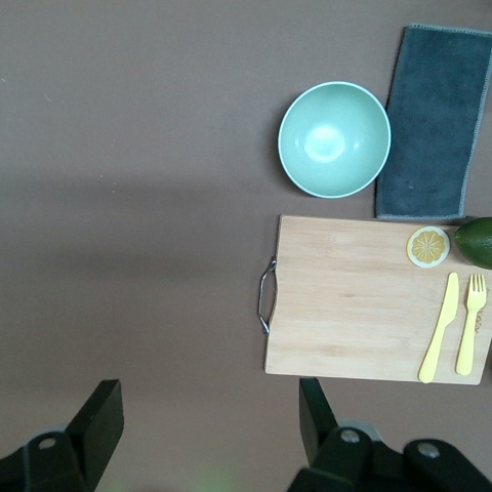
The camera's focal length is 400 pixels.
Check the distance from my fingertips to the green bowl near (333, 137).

41.6 cm

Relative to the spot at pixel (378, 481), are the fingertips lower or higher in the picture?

higher

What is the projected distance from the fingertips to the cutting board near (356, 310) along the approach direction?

39.1 cm

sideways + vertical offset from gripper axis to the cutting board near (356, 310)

right by 18.4 cm, then down by 7.5 cm

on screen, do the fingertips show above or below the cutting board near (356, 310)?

below

